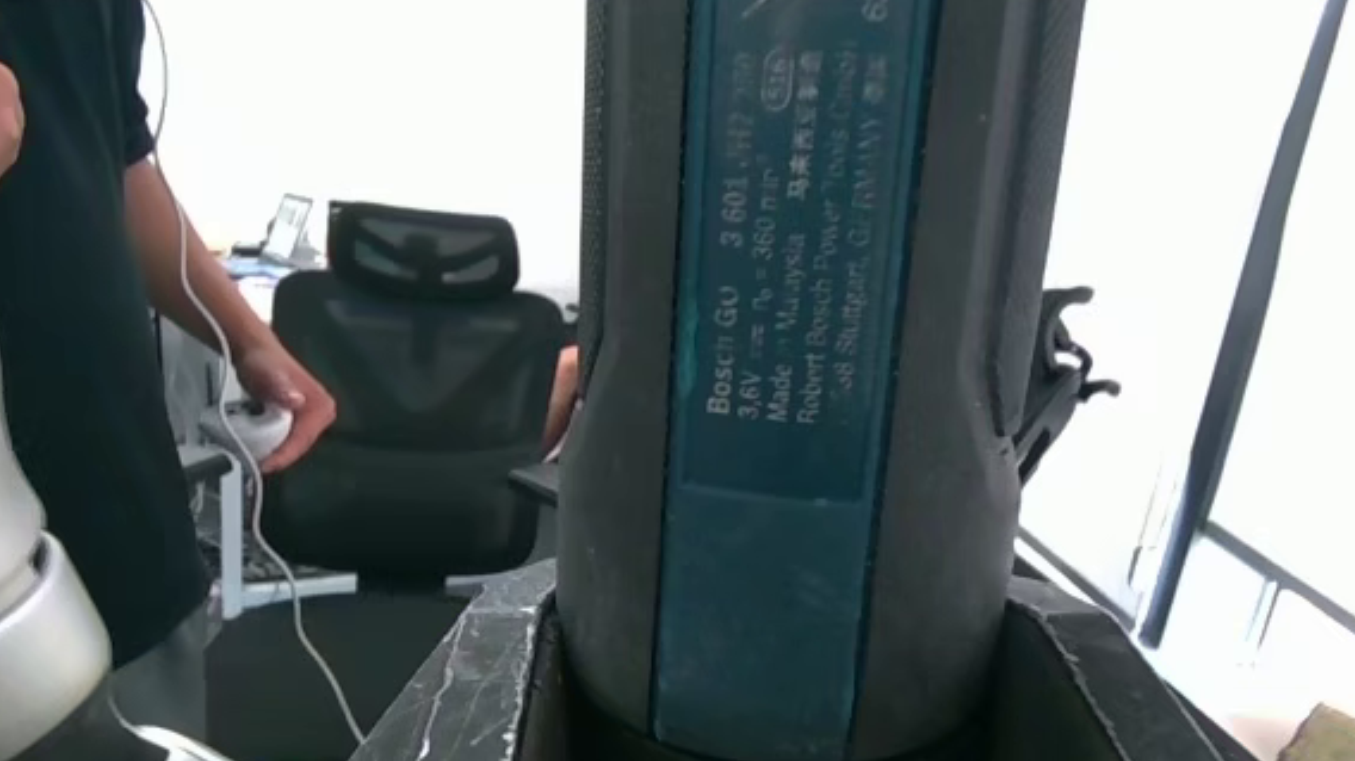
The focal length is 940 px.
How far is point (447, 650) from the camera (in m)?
0.075
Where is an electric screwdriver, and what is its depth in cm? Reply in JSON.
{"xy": [828, 96], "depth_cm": 5.8}
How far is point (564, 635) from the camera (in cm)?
8.0
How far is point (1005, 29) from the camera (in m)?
0.059
